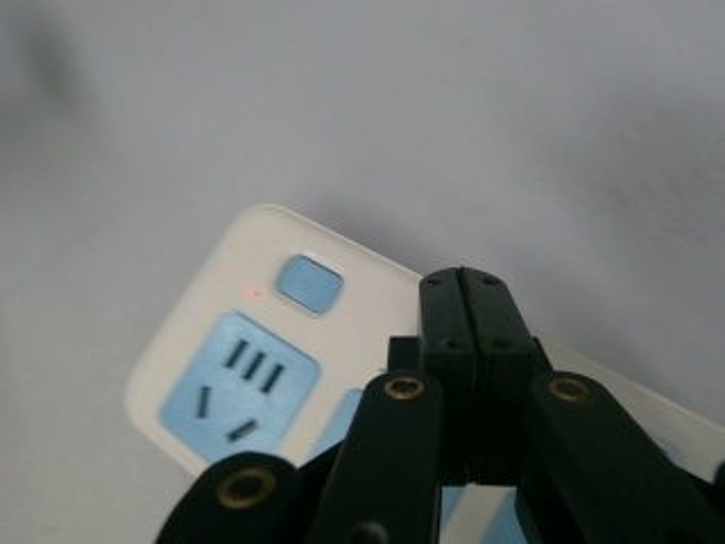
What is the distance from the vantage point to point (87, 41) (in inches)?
9.59

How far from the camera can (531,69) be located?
0.159m

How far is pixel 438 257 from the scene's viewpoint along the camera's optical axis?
0.149 metres

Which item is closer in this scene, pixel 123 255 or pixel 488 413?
pixel 488 413

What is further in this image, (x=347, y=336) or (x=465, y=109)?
(x=465, y=109)

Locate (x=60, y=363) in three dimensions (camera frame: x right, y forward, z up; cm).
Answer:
(-10.7, 18.5, -3.3)

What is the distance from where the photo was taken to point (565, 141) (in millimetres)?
147

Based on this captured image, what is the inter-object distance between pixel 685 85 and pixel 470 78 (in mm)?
67

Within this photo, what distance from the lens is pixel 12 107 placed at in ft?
0.802

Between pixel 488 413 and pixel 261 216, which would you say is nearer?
pixel 488 413

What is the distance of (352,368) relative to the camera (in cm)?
11.6

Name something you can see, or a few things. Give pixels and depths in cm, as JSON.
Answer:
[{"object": "small blue button", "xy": [309, 282], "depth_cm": 12.8}]

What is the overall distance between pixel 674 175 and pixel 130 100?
212 mm

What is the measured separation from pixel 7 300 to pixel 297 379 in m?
0.150

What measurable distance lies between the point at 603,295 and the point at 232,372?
0.100 metres

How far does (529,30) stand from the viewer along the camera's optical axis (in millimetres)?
165

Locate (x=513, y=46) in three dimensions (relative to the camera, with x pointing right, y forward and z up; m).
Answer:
(0.052, 0.165, 0.077)

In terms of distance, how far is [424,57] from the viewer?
0.577ft
